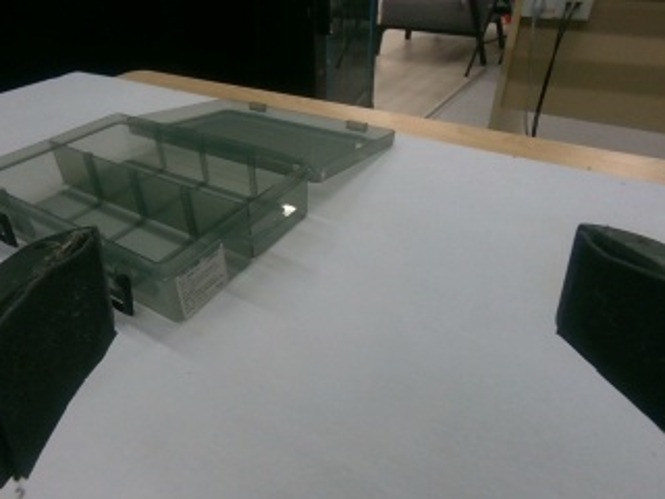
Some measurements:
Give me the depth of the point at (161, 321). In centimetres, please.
Approx. 23.4cm.
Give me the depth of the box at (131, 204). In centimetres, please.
Approx. 31.3cm.
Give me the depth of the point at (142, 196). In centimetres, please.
Approx. 30.1cm.
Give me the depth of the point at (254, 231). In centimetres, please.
Approx. 26.4cm.
